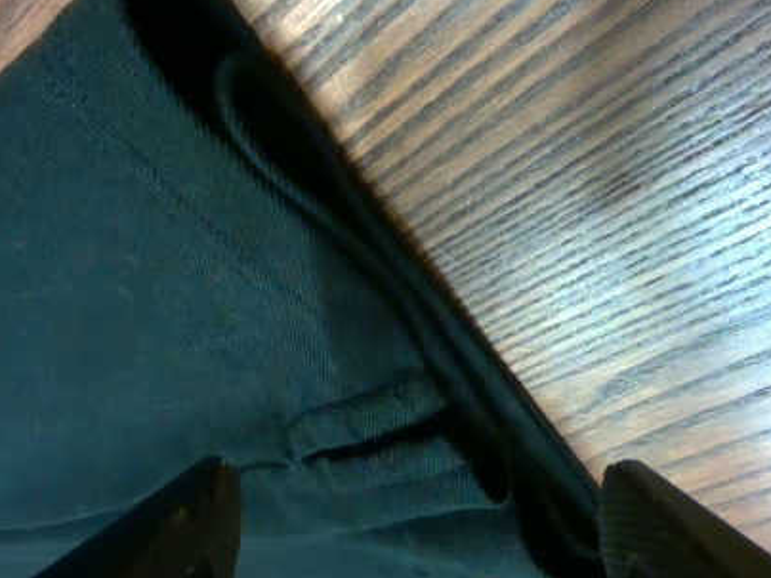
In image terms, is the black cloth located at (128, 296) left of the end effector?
yes
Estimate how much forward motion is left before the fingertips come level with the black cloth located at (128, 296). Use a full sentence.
Along the gripper's pointing direction, the black cloth located at (128, 296) lies ahead of the fingertips by 55 mm.
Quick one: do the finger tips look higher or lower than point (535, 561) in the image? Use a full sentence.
The finger tips are higher in the image.
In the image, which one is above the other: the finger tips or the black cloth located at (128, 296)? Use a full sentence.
In the image, the black cloth located at (128, 296) is above the finger tips.
